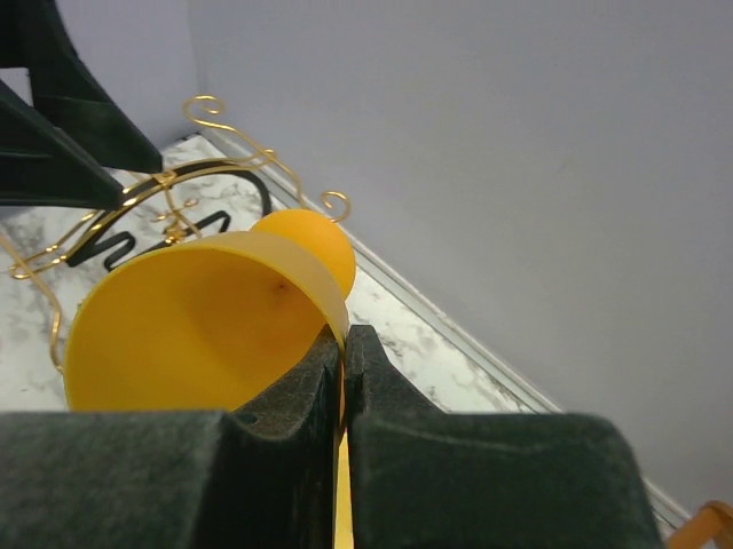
Input: What depth does the camera see the spot at pixel column 29, row 37 at? Measure in cm. Roughly is fine.
Output: around 25cm
Input: Estimate how far from the lens the spot at pixel column 431, row 334 is. Measure in cm. Roughly is fine.
Output: around 70cm
Input: Find the depth of the spot at pixel column 448, row 370. Measure in cm. Roughly is fine.
Output: around 67cm
Input: The spot at pixel column 268, row 197 — depth? Measure in cm. Roughly is fine.
Output: around 55cm
Input: the depth at the spot at pixel column 388, row 204? Measure in cm. Roughly is fine.
Output: around 69cm
